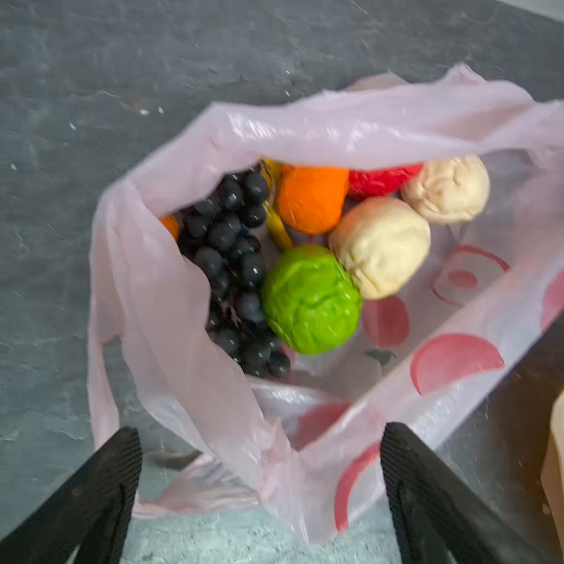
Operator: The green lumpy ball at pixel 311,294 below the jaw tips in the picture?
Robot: No.
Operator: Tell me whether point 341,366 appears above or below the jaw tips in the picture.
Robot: In the picture, point 341,366 is above the jaw tips.
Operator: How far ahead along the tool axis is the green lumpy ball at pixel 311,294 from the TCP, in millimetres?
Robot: Around 111 mm forward.
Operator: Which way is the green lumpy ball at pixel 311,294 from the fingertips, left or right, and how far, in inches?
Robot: My estimate is 1.3 in to the right.
